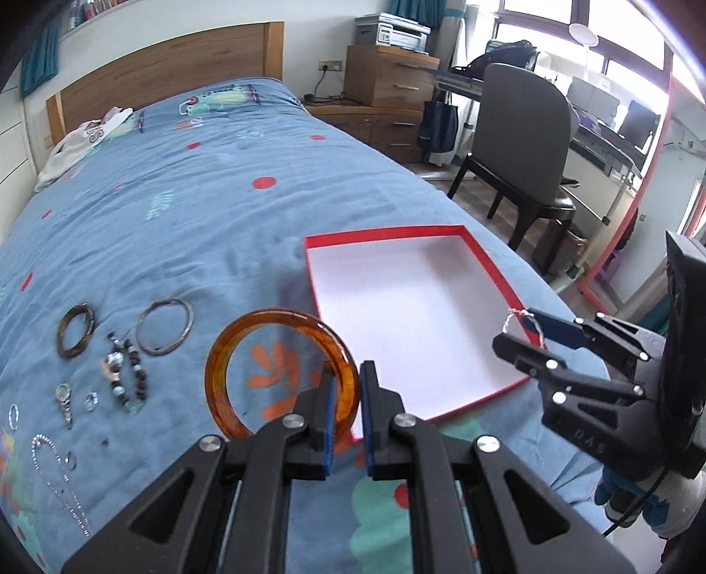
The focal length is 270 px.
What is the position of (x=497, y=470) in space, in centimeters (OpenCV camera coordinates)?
(3.8, 4.4, 5.1)

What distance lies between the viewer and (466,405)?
20.4 centimetres

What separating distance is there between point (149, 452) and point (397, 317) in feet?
0.895

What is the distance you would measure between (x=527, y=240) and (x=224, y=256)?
63.76 inches

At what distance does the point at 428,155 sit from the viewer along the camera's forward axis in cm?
173.9

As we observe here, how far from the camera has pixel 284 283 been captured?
286 millimetres

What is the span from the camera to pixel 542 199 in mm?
727

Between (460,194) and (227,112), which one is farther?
(460,194)

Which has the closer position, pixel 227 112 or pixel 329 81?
pixel 227 112

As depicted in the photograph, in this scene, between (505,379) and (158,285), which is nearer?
(505,379)

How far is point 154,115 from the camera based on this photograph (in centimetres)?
79.0

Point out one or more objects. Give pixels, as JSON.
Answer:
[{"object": "silver chain necklace", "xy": [58, 477]}, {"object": "small watch", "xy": [64, 400]}, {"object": "amber bangle", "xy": [230, 353]}, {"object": "dark bangle", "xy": [75, 329]}, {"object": "ring", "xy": [91, 402]}, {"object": "thin metal bangle", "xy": [164, 326]}]

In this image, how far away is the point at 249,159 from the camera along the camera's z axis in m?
0.511

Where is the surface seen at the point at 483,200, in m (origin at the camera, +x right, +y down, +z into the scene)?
(0.883, -0.632, 1.545)

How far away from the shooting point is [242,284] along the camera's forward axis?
281 mm

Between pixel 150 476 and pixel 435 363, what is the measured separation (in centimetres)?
28.2

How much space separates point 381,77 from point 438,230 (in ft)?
4.944

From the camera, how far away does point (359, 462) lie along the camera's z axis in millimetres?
183
